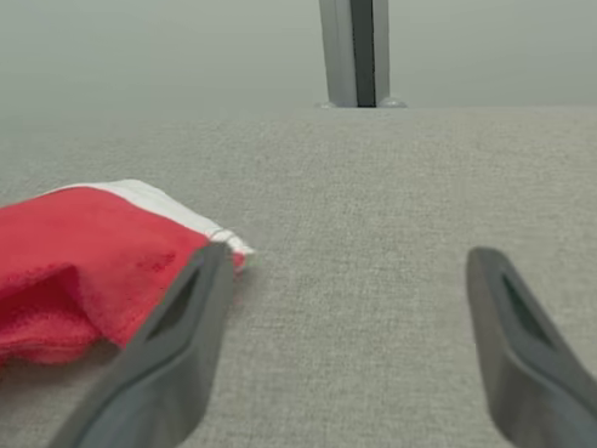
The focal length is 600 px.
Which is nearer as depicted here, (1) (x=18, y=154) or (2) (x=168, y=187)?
(2) (x=168, y=187)

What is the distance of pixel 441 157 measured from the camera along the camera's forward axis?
1.077 feet

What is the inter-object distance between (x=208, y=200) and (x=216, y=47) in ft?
1.601

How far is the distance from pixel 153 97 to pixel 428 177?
57.1cm

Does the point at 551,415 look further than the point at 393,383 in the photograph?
No

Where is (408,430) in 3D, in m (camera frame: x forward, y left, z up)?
(0.175, -0.034, -0.064)

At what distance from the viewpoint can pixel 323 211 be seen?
285mm

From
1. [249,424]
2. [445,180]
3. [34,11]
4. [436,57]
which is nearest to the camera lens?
[249,424]

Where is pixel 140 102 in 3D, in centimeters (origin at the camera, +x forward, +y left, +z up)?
(81.0, 20.3, 15.7)

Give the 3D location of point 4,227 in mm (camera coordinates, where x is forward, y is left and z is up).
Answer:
(208, 98, -2)

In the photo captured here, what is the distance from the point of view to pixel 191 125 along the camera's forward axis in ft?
1.304

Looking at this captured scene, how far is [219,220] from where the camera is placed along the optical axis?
0.944 ft

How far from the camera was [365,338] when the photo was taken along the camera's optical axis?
210mm

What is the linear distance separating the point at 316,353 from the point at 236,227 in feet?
0.306

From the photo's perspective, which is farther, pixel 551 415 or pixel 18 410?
pixel 18 410

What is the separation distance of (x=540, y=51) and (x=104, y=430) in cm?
70.6

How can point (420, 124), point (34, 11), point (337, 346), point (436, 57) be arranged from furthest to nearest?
1. point (34, 11)
2. point (436, 57)
3. point (420, 124)
4. point (337, 346)

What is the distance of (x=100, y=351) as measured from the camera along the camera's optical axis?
21.6cm

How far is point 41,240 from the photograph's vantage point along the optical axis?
20.3 cm

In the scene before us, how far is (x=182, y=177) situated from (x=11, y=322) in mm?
148

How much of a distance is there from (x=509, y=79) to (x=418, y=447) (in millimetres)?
616

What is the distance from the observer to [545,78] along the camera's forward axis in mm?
683

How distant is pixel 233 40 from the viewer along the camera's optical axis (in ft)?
2.419
